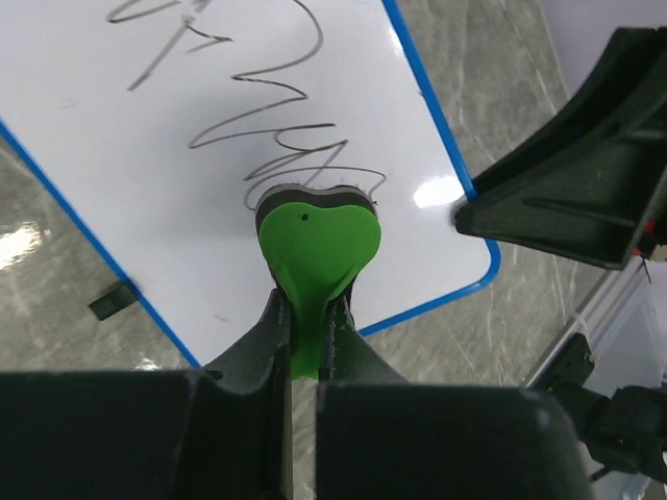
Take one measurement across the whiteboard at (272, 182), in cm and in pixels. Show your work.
True size ≈ 24.3 cm
Endpoints: (44, 182), (470, 182)
Size in pixels = 470 - 44 = 426 px
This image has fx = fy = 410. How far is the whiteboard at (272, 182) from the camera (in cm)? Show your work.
Distance from the camera = focal length * true size / size in pixels = 410 * 24.3 / 426 = 23.4 cm
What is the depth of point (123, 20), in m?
0.204
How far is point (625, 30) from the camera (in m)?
0.190
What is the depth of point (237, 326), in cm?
25.8
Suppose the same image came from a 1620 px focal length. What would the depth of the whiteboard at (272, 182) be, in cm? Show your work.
Distance from the camera = focal length * true size / size in pixels = 1620 * 24.3 / 426 = 92.4 cm
